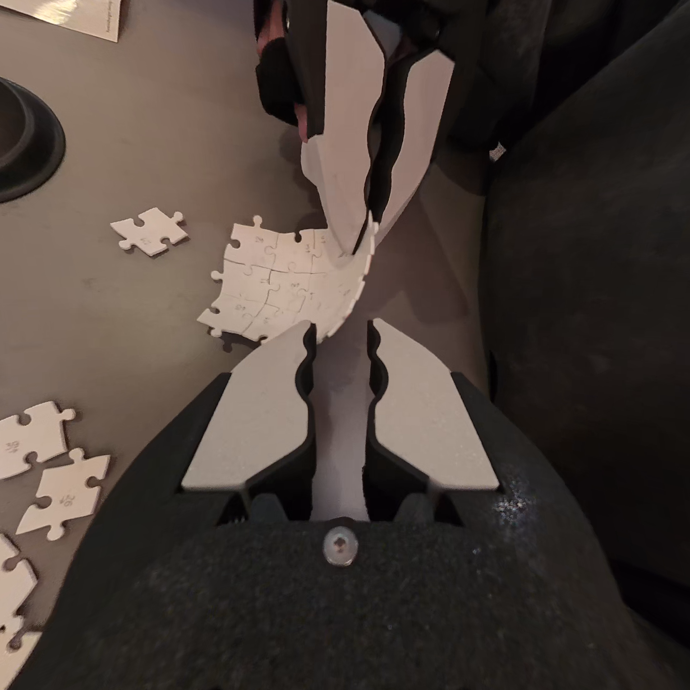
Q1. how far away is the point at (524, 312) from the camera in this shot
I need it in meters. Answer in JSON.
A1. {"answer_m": 0.20}

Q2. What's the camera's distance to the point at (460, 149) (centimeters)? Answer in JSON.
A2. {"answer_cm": 28}

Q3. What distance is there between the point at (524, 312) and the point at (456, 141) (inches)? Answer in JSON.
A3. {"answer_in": 8}

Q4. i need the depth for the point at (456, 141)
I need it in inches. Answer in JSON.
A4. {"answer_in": 11}

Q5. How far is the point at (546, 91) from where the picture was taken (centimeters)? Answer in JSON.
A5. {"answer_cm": 23}

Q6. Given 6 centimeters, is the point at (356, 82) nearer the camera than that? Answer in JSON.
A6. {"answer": false}

